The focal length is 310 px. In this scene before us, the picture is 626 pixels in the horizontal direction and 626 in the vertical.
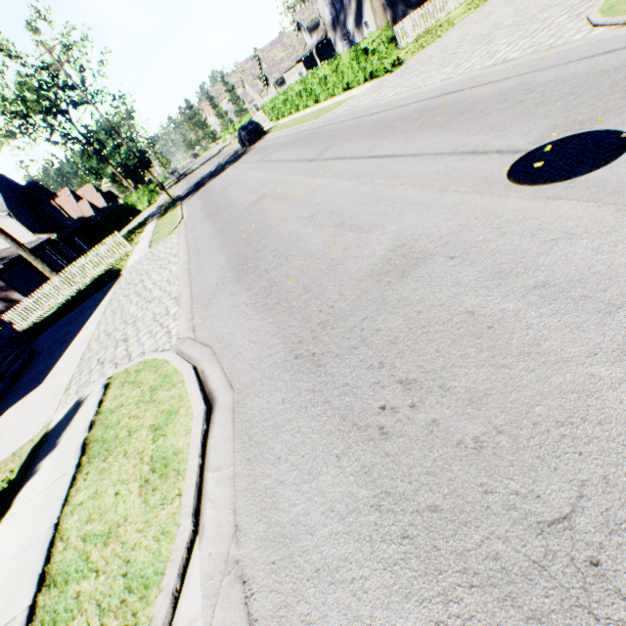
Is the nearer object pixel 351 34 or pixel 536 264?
pixel 536 264

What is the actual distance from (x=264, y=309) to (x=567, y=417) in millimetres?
3828

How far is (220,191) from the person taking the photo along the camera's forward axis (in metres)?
17.3

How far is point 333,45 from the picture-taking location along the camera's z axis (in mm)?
35094

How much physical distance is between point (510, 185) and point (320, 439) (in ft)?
12.3

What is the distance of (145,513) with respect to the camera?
3.01m

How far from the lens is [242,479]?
2805 millimetres

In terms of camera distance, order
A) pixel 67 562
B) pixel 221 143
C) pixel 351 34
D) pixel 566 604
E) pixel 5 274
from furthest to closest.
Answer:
pixel 221 143 > pixel 351 34 > pixel 5 274 > pixel 67 562 > pixel 566 604

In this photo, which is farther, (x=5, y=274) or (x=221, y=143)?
(x=221, y=143)

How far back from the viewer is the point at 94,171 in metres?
54.9

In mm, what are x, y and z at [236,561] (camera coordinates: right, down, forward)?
(-567, 1838, 2311)

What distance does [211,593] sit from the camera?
2240 millimetres

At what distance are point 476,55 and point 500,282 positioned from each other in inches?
388

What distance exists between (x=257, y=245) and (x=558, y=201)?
5572 mm

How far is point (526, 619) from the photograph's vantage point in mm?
1435

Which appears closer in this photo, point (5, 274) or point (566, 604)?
point (566, 604)

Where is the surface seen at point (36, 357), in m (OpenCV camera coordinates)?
(-9.97, 1.61, 11.30)

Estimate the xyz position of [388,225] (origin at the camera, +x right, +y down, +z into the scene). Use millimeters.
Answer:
(1145, -1322, 4727)

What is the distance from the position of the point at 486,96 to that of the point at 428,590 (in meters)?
8.14

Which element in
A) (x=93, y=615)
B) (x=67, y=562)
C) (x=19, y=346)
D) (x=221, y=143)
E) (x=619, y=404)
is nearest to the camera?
(x=619, y=404)

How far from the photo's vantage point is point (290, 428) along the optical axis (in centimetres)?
293

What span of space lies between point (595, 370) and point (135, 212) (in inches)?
1987

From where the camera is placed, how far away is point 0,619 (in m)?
3.01
